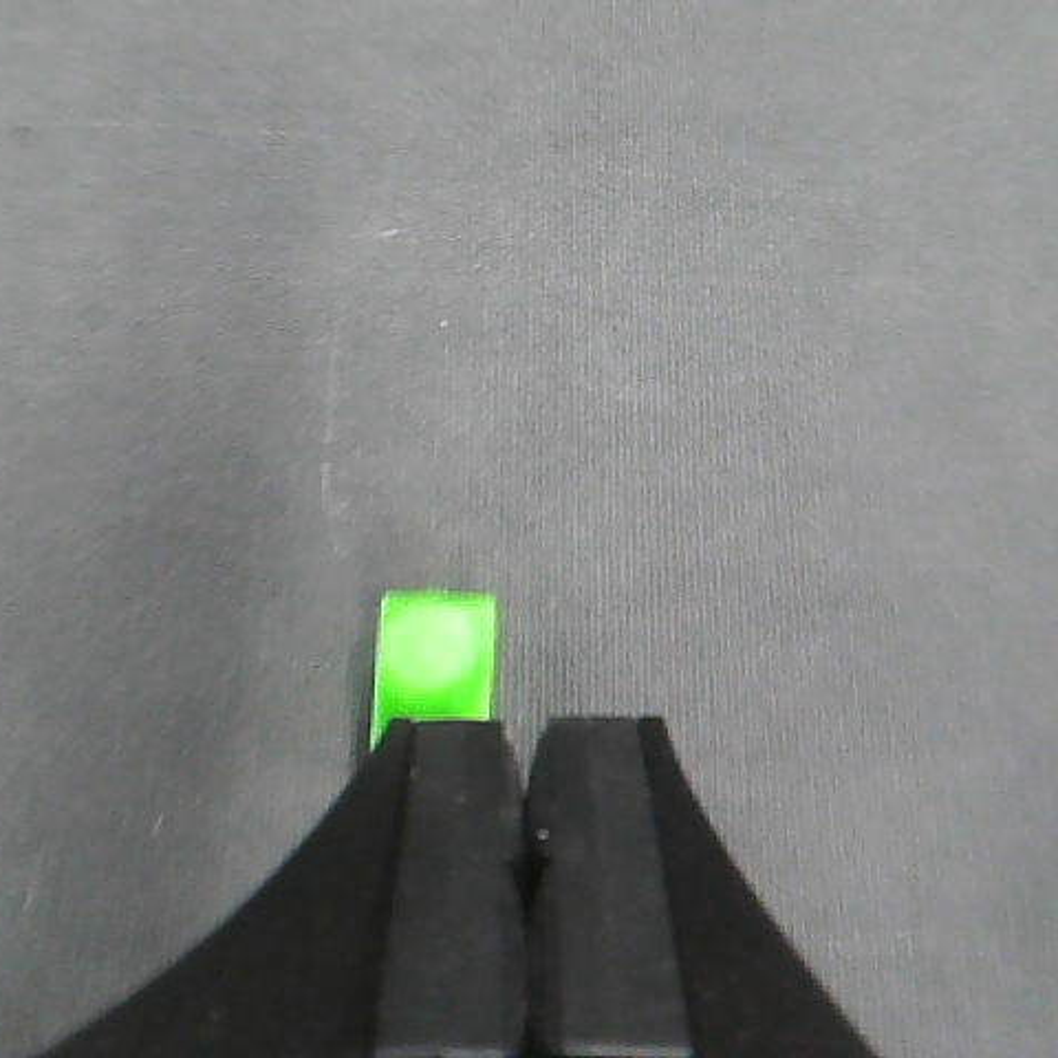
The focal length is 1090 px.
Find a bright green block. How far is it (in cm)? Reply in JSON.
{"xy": [435, 655], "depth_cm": 27.9}
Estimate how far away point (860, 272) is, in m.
0.36
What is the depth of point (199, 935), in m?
0.30
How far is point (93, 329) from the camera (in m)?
0.35
